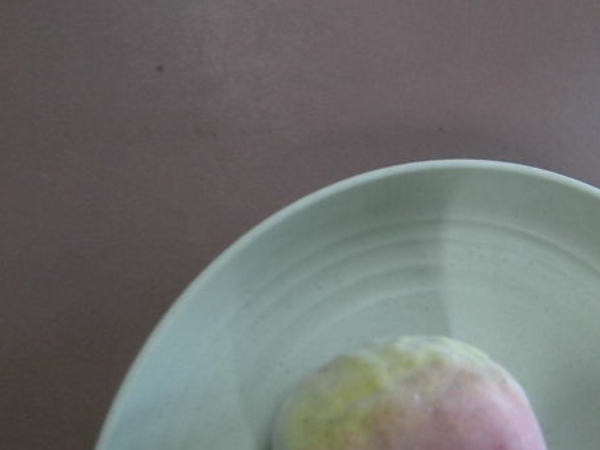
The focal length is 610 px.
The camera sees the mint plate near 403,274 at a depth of 0.204 metres.
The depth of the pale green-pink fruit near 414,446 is 0.145 metres.
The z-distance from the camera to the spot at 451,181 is 0.191 metres.
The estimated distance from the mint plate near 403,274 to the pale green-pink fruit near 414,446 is 0.070 metres.
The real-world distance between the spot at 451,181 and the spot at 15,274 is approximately 0.139 metres.
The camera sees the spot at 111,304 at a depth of 0.197 metres.
